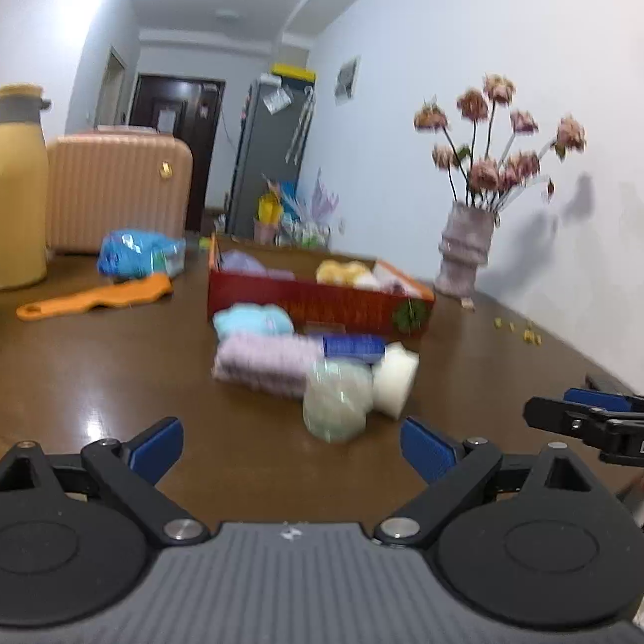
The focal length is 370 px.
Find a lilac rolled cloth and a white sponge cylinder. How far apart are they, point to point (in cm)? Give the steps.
Lilac rolled cloth: pixel (265, 364), depth ≈ 32.7 cm
White sponge cylinder: pixel (397, 379), depth ≈ 31.4 cm
Gap across the image ≈ 11.6 cm
Depth gap = 32.7 − 31.4 = 1.3 cm
Distance = √(gap across the image² + depth gap²) = √(11.6² + 1.3²) = 11.7 cm
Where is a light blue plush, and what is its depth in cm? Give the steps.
Pixel: (253, 322)
Edges: (213, 324), (289, 317)
Apparent size = √((289 − 213)² + (324 − 317)²) = 76 px
Actual size ≈ 8.6 cm
Distance from the camera = focal length × actual size / apparent size = 370 × 8.6 / 76 = 41.9 cm
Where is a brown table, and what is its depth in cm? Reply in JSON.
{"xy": [47, 376], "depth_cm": 28.4}
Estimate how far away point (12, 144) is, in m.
0.360
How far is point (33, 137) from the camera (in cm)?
39.0
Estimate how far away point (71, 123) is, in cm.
212.2
